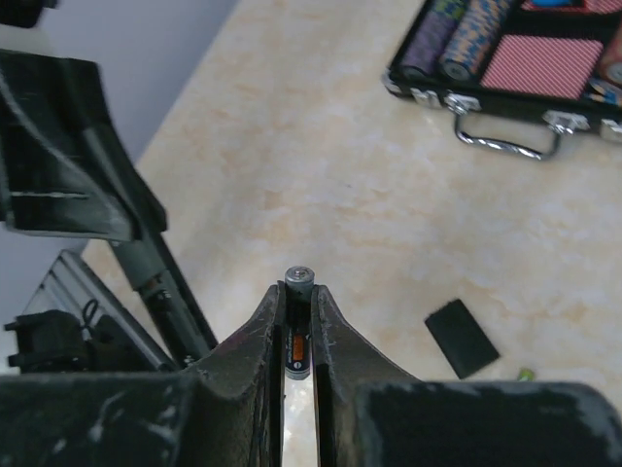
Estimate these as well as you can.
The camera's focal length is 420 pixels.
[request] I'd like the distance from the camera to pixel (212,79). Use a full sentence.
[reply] In camera coordinates, pixel (212,79) has a depth of 70.8 centimetres.
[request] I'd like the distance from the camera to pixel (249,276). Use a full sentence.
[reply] In camera coordinates, pixel (249,276) has a depth of 52.0 centimetres.
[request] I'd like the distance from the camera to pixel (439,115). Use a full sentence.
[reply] In camera coordinates, pixel (439,115) has a depth of 46.3 centimetres.
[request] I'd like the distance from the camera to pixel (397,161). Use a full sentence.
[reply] In camera coordinates, pixel (397,161) has a depth of 46.9 centimetres.
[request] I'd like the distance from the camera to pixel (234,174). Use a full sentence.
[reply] In camera coordinates, pixel (234,174) has a depth of 59.8 centimetres.
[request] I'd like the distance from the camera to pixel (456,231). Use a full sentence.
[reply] In camera coordinates, pixel (456,231) has a depth of 40.9 centimetres.
